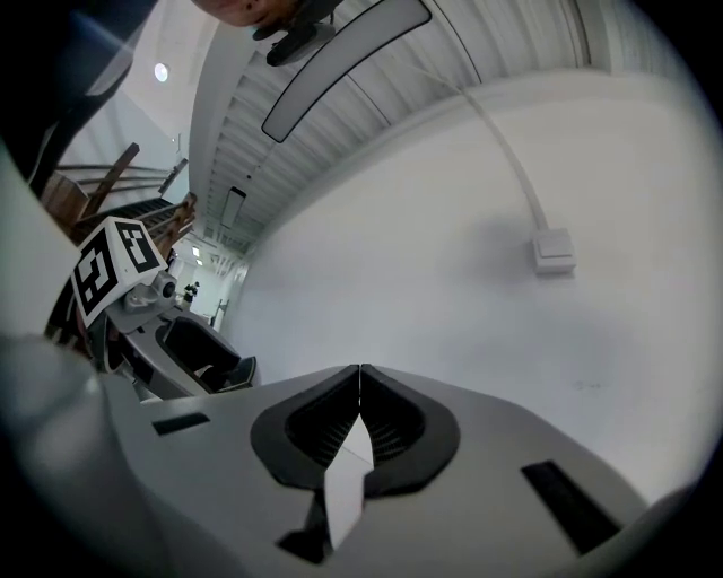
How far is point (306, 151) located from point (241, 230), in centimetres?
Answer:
roughly 220.1 cm
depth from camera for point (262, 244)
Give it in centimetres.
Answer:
roughly 213.0 cm
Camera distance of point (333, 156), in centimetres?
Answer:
roughly 130.8 cm
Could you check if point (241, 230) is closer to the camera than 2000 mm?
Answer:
no
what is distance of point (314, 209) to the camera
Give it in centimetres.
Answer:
roughly 121.0 cm
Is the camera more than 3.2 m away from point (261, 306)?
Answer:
no
